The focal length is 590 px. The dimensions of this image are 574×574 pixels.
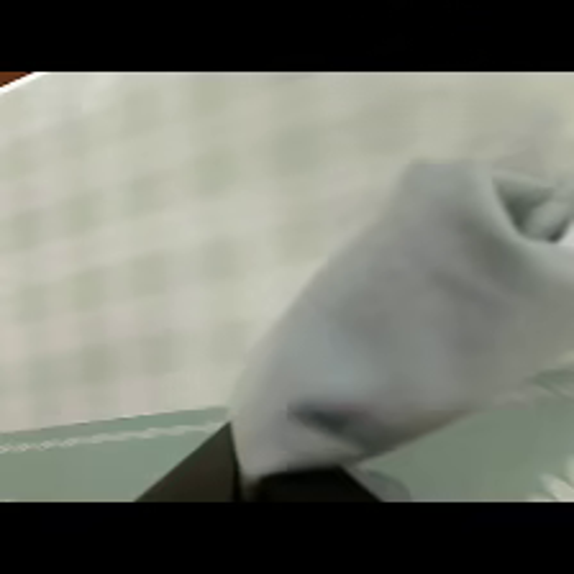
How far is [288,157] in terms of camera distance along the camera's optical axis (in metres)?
0.503

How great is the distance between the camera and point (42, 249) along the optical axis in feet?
2.015

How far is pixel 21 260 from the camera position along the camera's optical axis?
0.626 m

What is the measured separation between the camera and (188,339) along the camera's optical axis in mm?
563

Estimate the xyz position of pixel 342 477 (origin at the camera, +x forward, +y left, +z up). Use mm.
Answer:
(144, -23, -39)

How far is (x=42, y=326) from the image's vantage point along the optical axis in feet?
2.060

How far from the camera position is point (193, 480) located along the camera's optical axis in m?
0.141

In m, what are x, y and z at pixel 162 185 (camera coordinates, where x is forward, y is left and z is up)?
(0.557, 0.082, 0.126)

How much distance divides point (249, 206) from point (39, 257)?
0.793ft

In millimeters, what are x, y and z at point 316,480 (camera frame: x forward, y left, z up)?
(142, -16, -39)

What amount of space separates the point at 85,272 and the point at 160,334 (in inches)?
4.02

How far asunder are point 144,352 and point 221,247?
133mm

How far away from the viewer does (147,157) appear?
21.94 inches

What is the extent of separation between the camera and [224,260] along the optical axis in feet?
1.772

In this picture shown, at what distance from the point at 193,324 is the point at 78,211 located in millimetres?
168

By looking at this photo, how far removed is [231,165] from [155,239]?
105 mm

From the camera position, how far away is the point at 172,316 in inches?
22.37

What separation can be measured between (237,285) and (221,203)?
76 mm
